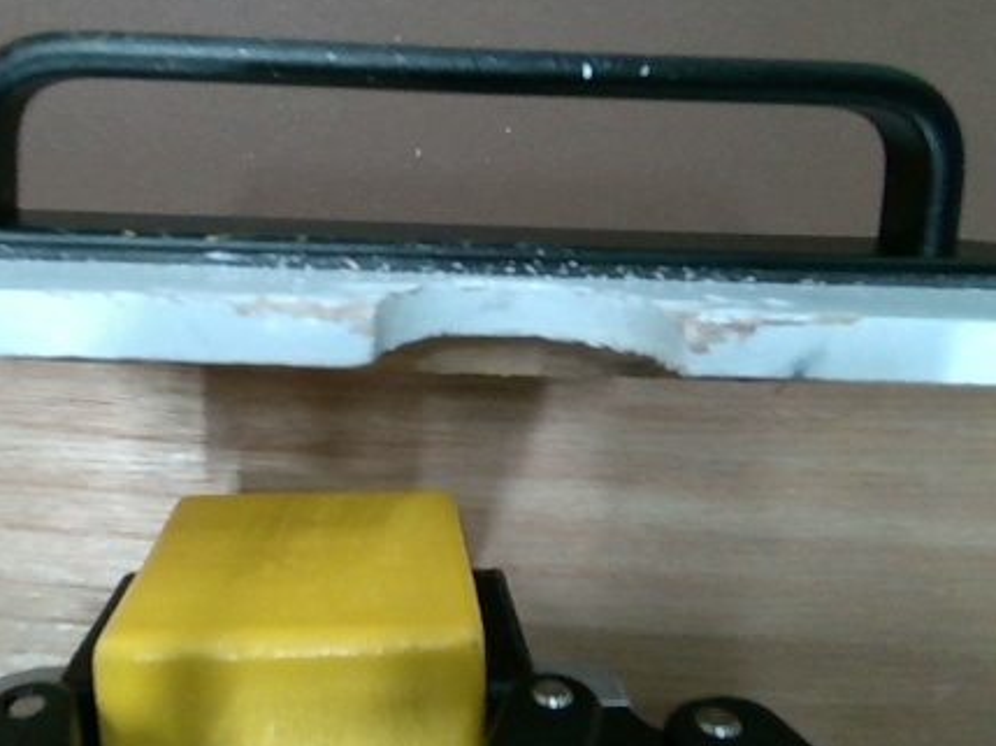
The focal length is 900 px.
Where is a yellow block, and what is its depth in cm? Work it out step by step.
Position in the image: (291, 658)
Edge pixels: (94, 665), (484, 665)
Apparent size = 484 - 94 = 390 px
Real size ≈ 5.0 cm
Distance from the camera = focal length × real size / apparent size = 900 × 5.0 / 390 = 11.5 cm
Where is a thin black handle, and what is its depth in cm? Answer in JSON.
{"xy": [915, 124], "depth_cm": 14.3}
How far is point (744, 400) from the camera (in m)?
0.180
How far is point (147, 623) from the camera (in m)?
0.118
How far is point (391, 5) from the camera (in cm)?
28.7
